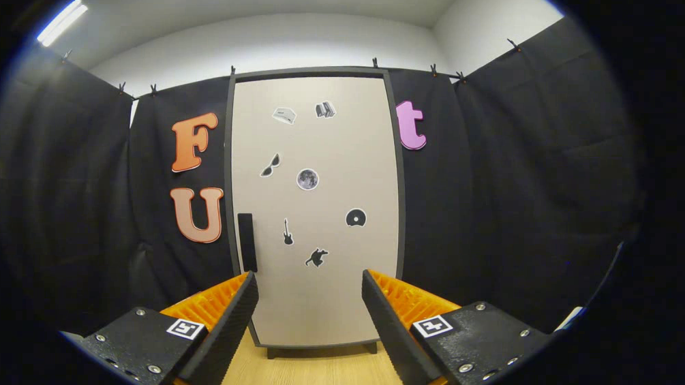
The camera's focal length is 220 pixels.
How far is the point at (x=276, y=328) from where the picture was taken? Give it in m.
0.417 meters
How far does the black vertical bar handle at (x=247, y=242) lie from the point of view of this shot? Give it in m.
0.377 meters
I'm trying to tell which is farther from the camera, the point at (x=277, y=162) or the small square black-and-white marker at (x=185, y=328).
the point at (x=277, y=162)
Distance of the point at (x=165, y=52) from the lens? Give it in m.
0.848 meters
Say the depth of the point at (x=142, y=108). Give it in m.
0.742 meters
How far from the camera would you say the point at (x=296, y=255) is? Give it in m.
0.404 meters
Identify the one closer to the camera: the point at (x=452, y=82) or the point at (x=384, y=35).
the point at (x=452, y=82)
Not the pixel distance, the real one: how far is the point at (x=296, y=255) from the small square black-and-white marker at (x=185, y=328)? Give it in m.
0.354 meters
